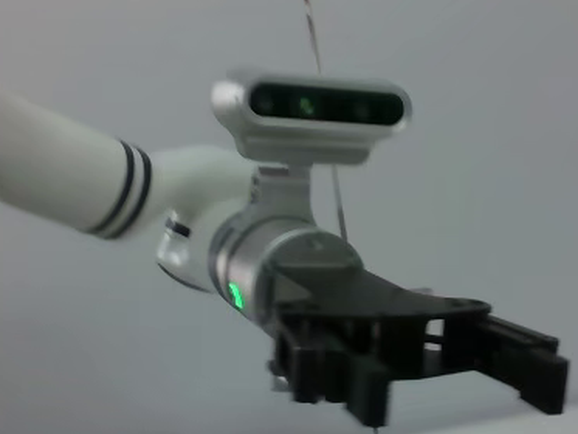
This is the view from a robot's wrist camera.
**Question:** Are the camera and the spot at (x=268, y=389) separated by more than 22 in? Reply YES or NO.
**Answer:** YES

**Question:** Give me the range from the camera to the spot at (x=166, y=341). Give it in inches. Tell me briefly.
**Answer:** The spot at (x=166, y=341) sits about 32.5 in away.

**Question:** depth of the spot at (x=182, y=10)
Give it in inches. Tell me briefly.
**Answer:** Roughly 31.5 in.

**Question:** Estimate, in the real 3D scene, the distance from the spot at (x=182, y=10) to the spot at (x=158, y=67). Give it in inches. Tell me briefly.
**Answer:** 2.0 in or so.

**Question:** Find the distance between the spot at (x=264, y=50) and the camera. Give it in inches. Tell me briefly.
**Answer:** Somewhere near 31.8 in.

